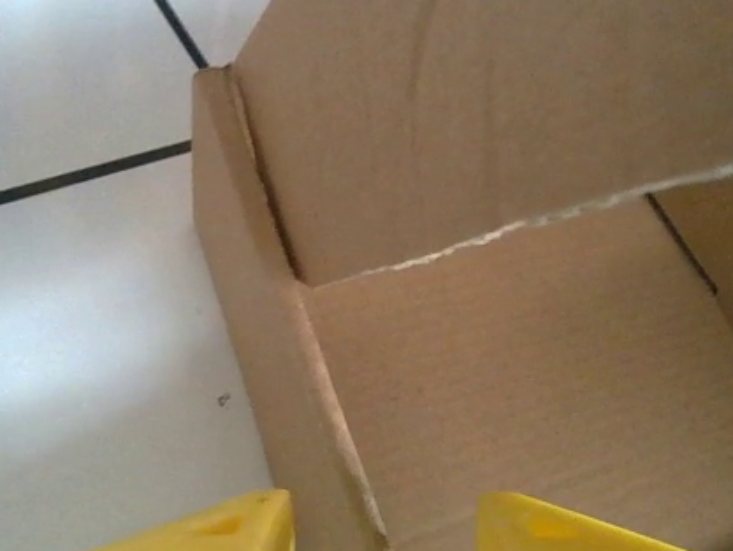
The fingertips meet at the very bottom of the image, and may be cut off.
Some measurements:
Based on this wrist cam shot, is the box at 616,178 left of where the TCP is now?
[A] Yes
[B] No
[B] No
